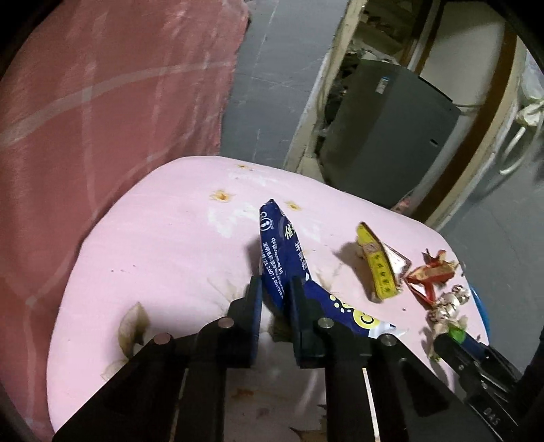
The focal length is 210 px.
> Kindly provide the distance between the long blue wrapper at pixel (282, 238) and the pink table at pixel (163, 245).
My estimate is 79 mm.
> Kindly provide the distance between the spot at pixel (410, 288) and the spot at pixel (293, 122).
My estimate is 496 mm.
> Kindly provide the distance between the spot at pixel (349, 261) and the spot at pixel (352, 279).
My estimate is 19 mm.
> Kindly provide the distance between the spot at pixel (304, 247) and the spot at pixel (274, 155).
My estimate is 481 mm.
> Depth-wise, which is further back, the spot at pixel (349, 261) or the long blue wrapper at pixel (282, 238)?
The spot at pixel (349, 261), by depth.
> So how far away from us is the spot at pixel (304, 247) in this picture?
The depth is 168 mm.
